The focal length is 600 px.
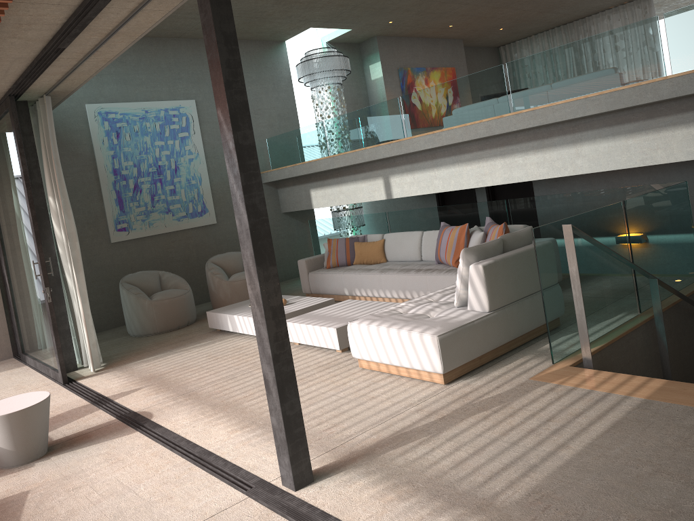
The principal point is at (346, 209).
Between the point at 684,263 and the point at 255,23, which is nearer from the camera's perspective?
the point at 684,263

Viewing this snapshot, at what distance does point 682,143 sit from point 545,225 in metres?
2.13

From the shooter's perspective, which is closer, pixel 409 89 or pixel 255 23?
pixel 255 23

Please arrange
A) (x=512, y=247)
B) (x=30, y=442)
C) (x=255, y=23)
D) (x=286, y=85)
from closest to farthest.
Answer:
(x=30, y=442) → (x=512, y=247) → (x=255, y=23) → (x=286, y=85)

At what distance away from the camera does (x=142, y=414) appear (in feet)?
15.3

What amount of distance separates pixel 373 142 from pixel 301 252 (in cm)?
323

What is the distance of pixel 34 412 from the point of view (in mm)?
4093

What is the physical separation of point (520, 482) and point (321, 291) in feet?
17.8

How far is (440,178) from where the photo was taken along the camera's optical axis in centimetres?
775

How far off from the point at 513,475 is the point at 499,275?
1926 millimetres

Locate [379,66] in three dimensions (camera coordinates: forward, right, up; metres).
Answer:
(11.87, 0.65, 2.84)

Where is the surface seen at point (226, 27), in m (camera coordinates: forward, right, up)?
(3.00, -0.60, 0.91)

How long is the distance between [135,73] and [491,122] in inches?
221

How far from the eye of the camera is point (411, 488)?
9.48 ft

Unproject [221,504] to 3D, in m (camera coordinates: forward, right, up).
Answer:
(3.09, -0.65, -1.52)

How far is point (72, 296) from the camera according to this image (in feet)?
21.3

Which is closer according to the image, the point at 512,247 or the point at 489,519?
the point at 489,519

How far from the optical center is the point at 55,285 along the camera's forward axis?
644 centimetres

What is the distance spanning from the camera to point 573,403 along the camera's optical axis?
3.54 metres

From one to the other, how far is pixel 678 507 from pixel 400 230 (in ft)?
22.6

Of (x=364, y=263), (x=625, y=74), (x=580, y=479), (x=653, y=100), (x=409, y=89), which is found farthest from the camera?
(x=409, y=89)

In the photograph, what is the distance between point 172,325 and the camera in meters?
7.77

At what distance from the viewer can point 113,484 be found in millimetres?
3550
